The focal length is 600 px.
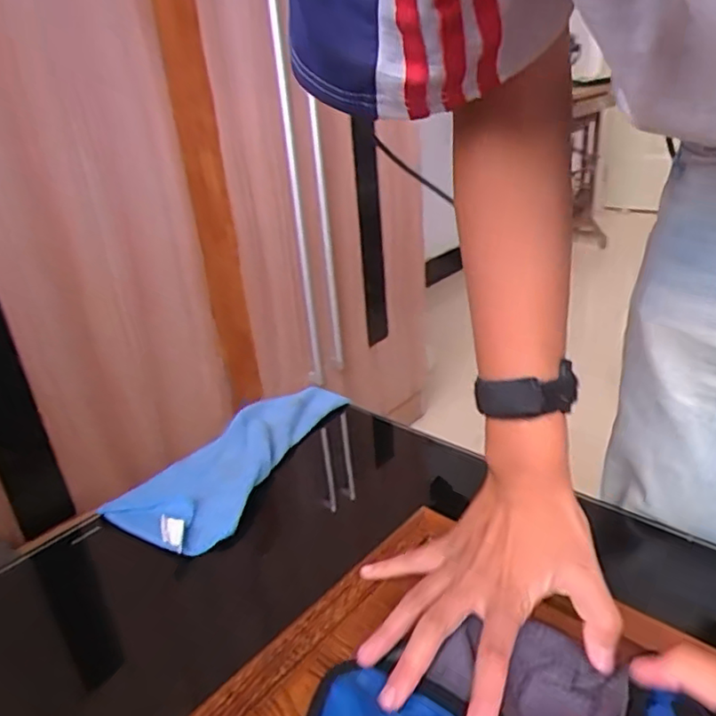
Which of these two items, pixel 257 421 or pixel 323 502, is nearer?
pixel 257 421

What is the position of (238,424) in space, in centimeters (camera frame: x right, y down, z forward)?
(-12.5, 6.9, 62.5)

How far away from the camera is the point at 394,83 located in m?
0.296

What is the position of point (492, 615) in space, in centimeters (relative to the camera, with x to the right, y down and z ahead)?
(7.8, 14.9, 34.5)

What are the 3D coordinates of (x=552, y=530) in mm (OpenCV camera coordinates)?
(119, 106, 367)

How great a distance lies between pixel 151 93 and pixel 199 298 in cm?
32.5

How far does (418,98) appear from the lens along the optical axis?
0.993ft

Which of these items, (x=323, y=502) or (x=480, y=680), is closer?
(x=480, y=680)

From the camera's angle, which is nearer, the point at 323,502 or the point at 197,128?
the point at 197,128

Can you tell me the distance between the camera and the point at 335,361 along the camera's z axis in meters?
1.253

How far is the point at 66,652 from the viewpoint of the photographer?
96.5 centimetres

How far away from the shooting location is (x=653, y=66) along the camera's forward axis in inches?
9.75

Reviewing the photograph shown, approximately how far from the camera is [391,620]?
0.370 metres

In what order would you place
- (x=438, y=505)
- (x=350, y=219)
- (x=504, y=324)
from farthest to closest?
(x=438, y=505) > (x=350, y=219) > (x=504, y=324)

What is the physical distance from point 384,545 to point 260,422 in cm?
22.4

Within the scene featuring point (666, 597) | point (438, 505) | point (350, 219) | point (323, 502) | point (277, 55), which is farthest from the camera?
point (438, 505)

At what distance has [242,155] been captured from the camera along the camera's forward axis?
1.010 meters

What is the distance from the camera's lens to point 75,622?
0.958 m

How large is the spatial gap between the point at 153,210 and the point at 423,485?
1.164 meters

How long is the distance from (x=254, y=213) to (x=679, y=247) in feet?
2.589

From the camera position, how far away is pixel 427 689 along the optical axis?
1.108ft

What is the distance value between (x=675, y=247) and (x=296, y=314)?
852mm

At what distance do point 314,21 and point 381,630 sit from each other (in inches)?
13.38
